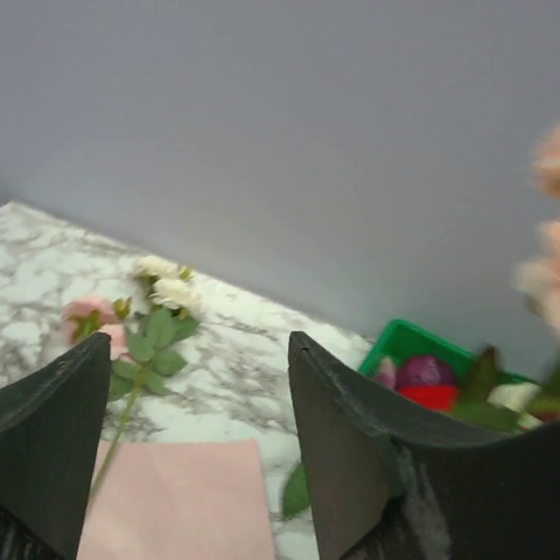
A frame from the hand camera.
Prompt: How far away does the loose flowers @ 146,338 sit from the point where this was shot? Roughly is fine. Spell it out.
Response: fifty-nine centimetres

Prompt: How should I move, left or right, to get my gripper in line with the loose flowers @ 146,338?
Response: left

